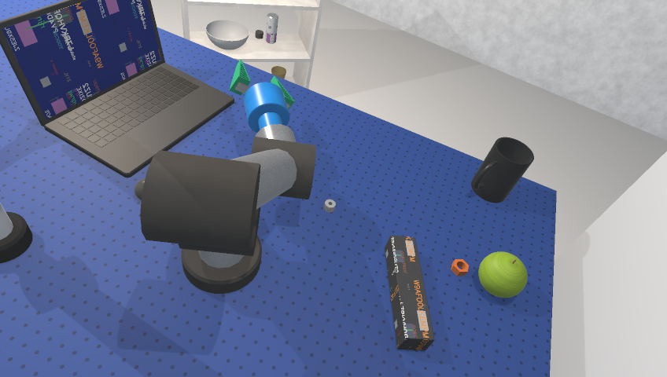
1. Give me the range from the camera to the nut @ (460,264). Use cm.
approx. 75.0 cm
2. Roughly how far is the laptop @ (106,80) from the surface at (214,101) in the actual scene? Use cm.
approx. 21.4 cm
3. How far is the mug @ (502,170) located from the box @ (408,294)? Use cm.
approx. 34.1 cm
